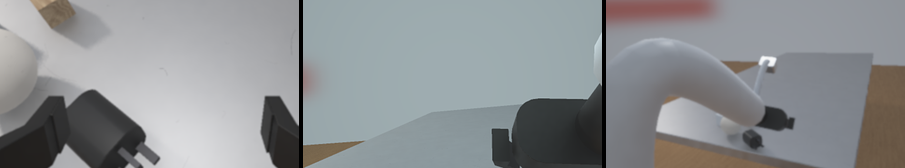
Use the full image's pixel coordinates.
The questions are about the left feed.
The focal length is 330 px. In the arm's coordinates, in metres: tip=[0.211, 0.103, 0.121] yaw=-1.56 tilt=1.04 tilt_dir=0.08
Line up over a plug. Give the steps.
Plug: pixel (106, 138)
Spot straight below the gripper: (186, 163)
Error right in the picture ≈ -0.046 m
Error up in the picture ≈ 0.006 m
Picture right, in the arm's axes = (cos(yaw), sin(yaw)) = (cos(-1.56), sin(-1.56)) = (0.011, -1.000)
Picture up, in the arm's axes = (-sin(yaw), cos(yaw)) = (1.000, 0.011)
Move = error right · picture right + error up · picture up = -0.046 · (0.011, -1.000) + 0.006 · (1.000, 0.011) = (0.005, 0.046) m
Target = tip + move = (0.211, 0.103) + (0.005, 0.046) = (0.216, 0.149) m
Distance to move = √(0.005² + 0.046²) = 0.046 m
Lined up before moving (within 0.02 m)? 0.046 ≥ 0.02, so no
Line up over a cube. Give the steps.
Cube: pixel (51, 4)
Spot straight below the gripper: (186, 163)
Error right in the picture ≈ -0.119 m
Error up in the picture ≈ 0.135 m
Picture right, in the arm's axes = (cos(yaw), sin(yaw)) = (cos(-1.56), sin(-1.56)) = (0.011, -1.000)
Picture up, in the arm's axes = (-sin(yaw), cos(yaw)) = (1.000, 0.011)
Move = error right · picture right + error up · picture up = -0.119 · (0.011, -1.000) + 0.135 · (1.000, 0.011) = (0.134, 0.120) m
Target = tip + move = (0.211, 0.103) + (0.134, 0.120) = (0.345, 0.223) m
Distance to move = √(0.134² + 0.120²) = 0.180 m
Lined up before moving (within 0.02 m)? 0.180 ≥ 0.02, so no
